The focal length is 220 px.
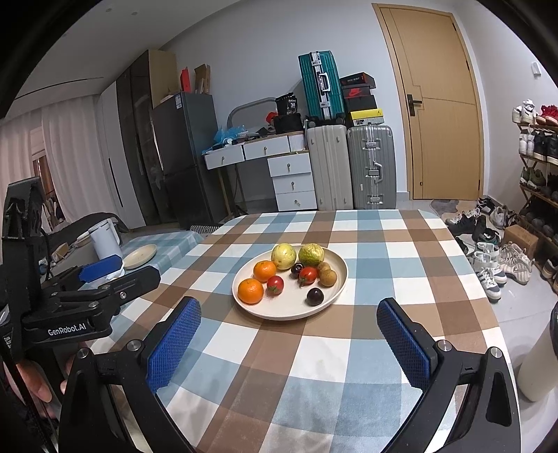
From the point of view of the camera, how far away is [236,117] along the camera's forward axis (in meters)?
2.209

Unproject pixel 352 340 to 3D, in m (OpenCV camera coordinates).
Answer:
(0.084, 0.131, 0.251)

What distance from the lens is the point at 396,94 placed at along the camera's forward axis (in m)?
1.736

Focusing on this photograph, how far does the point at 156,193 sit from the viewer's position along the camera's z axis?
2.355 metres

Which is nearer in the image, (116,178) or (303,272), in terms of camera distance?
(303,272)

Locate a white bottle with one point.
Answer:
[536,365]

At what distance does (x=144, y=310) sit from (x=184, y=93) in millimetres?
2238

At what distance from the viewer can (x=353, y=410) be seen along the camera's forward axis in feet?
0.541

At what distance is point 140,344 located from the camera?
67 millimetres

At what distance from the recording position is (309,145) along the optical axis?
1.777 meters

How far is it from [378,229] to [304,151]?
4.974 feet

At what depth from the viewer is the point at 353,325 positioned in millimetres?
274

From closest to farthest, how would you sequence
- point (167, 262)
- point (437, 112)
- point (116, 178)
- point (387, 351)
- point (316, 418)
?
point (316, 418)
point (387, 351)
point (167, 262)
point (437, 112)
point (116, 178)

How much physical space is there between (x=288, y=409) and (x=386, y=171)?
6.375 feet

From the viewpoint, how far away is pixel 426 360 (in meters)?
0.060

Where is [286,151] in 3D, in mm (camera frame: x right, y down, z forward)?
(-25, -823, 1832)

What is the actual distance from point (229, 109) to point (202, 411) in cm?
279.1

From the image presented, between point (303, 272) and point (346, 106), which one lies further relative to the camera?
point (346, 106)
